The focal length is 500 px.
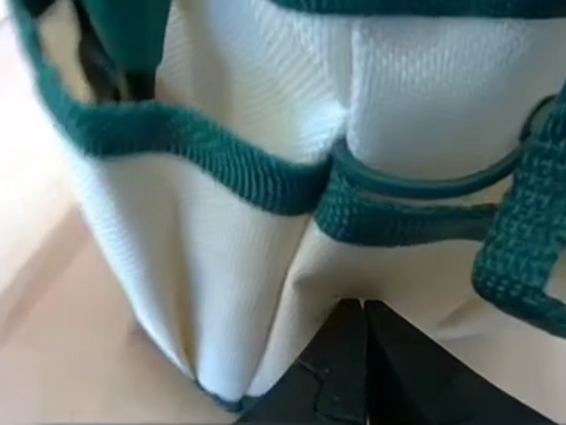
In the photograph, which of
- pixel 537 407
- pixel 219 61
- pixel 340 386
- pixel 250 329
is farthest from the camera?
pixel 537 407

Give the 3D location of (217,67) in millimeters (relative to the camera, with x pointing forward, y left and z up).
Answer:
(88, 11, 25)

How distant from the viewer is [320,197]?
0.090 metres

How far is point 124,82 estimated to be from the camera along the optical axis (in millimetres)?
90

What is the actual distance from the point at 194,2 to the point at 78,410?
0.118m

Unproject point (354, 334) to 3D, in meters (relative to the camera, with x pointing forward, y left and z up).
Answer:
(0.086, -0.012, -0.021)

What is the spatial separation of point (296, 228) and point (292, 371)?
30 mm

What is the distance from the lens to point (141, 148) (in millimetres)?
88

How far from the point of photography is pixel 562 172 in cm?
7.2

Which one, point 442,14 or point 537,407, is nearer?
point 442,14

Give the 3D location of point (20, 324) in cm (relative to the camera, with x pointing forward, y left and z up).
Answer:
(16.1, 8.2, -3.5)

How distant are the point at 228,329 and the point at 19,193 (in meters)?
0.124

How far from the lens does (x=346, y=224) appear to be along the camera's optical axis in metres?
0.090

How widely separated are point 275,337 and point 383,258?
35 millimetres

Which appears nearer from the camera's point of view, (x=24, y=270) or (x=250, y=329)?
(x=250, y=329)

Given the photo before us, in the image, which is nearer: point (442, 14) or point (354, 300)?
point (442, 14)

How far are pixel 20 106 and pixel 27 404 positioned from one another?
13.8cm

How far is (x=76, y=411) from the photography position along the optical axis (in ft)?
0.475

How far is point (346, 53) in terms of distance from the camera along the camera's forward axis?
0.076 metres

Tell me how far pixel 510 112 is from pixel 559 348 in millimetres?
139

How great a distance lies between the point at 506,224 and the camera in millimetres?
77

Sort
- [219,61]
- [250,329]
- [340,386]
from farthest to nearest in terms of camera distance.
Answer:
[250,329], [219,61], [340,386]

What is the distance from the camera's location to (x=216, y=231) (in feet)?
0.322
